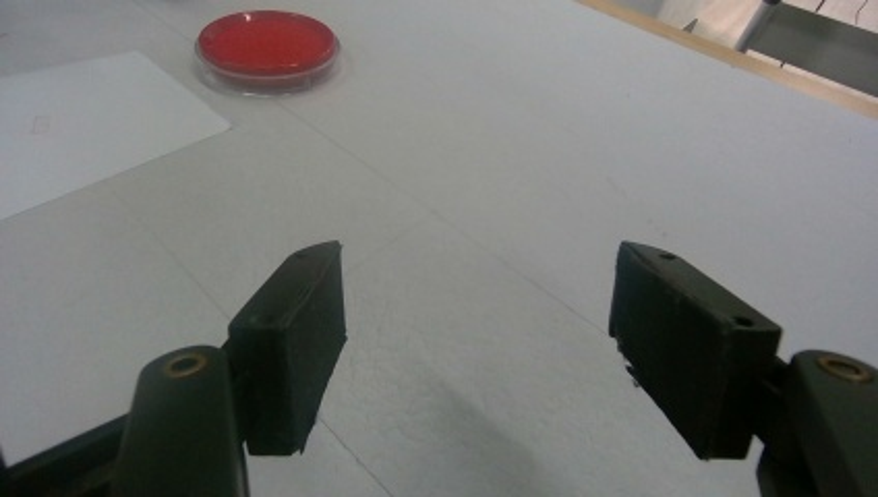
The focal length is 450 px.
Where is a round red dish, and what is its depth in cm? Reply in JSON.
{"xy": [259, 46], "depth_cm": 25.4}
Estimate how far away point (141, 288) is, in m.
0.156
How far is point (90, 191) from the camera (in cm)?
18.4
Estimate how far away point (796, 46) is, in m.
1.295
